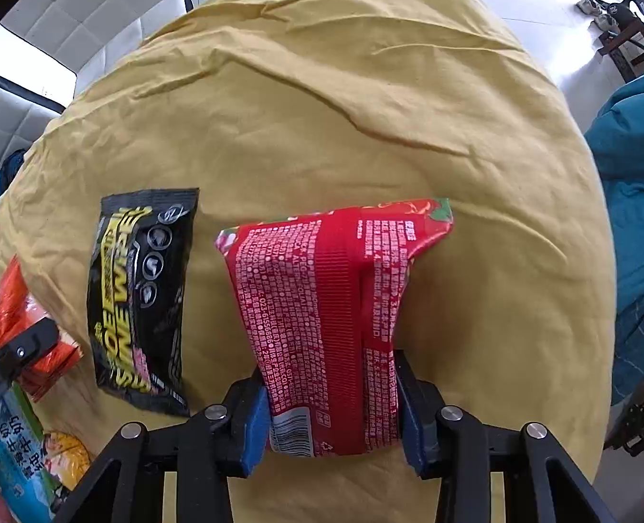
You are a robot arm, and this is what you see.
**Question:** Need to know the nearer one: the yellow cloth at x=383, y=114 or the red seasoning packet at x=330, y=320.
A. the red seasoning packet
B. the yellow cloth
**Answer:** A

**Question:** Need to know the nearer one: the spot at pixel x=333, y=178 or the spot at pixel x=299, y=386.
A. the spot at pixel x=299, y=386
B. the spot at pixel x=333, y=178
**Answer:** A

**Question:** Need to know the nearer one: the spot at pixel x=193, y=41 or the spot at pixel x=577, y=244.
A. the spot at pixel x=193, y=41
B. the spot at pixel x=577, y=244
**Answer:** B

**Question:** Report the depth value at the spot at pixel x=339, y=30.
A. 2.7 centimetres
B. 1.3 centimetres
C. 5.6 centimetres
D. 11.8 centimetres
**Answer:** D

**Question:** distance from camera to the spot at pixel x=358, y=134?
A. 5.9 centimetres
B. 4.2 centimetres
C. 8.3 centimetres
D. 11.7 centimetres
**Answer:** D

